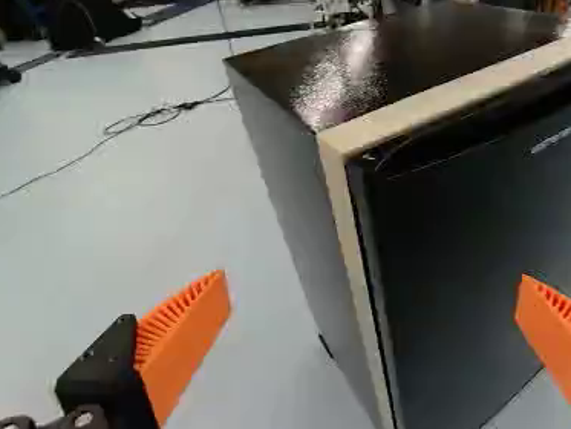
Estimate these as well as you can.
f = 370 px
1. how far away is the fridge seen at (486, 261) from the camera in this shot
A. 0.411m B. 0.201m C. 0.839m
A. 0.411m
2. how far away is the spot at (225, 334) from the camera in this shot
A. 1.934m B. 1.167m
B. 1.167m
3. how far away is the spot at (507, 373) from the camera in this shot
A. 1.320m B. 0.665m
B. 0.665m
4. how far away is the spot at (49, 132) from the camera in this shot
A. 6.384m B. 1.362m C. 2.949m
C. 2.949m
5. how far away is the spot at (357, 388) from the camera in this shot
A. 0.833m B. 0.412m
A. 0.833m
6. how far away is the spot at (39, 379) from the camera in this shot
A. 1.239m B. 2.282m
A. 1.239m
